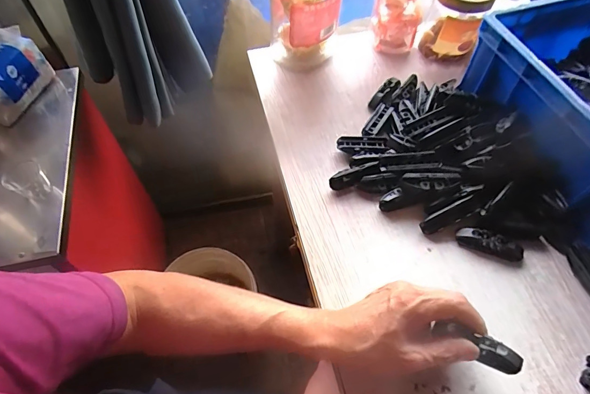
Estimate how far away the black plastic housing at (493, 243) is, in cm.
41.9
